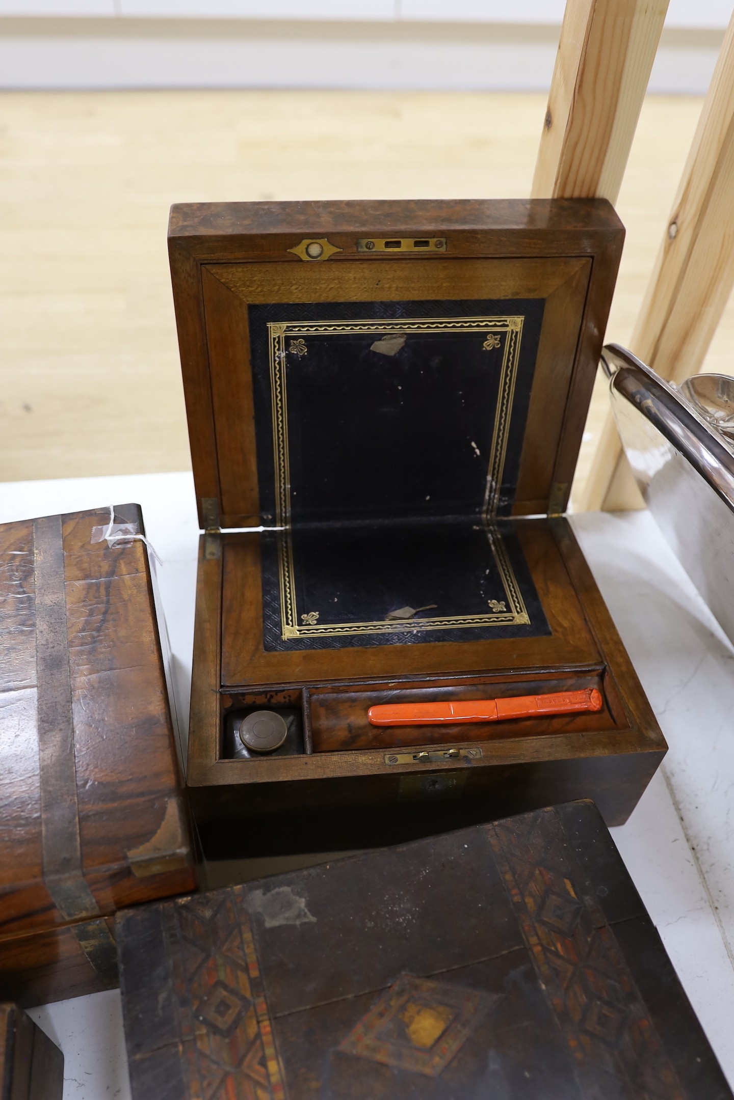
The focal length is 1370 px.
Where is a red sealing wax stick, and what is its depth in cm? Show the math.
Pixel: (485, 710)
Opposite edges: (368, 716), (601, 700)
Apparent size = √((601 - 368)² + (716 - 700)²) = 234 px
Real size ≈ 14.9 cm
Distance from the camera = focal length × real size / apparent size = 1370 × 14.9 / 234 = 87.2 cm
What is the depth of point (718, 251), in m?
0.942
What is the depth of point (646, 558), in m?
1.090
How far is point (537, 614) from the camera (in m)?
0.925
